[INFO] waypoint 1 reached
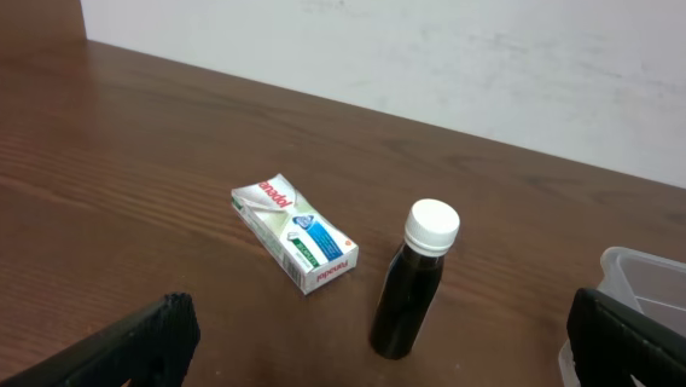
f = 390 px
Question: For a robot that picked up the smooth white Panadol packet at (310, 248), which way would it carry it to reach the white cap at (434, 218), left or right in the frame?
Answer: right

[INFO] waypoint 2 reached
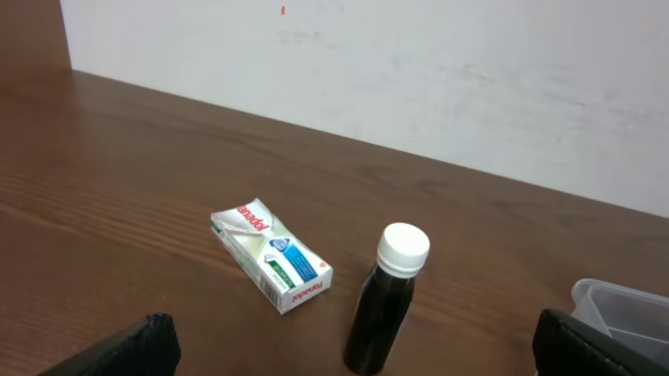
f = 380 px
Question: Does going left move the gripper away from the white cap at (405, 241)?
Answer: yep

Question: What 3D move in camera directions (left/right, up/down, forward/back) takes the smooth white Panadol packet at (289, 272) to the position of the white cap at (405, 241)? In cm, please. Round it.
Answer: right by 8 centimeters; up by 3 centimeters; back by 7 centimeters

